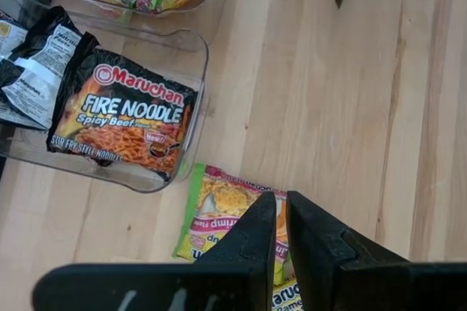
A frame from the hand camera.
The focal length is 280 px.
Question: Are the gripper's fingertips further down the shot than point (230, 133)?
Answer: Yes.

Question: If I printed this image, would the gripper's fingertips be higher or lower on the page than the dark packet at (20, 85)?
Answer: Lower.

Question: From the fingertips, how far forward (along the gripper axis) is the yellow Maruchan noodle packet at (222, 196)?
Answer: 203 mm.

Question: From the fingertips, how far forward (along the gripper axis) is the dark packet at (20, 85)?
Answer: 191 mm.

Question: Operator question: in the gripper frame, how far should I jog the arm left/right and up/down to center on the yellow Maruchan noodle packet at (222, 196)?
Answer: 49 mm to the left and 103 mm down.

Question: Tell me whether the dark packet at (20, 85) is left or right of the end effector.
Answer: Left.

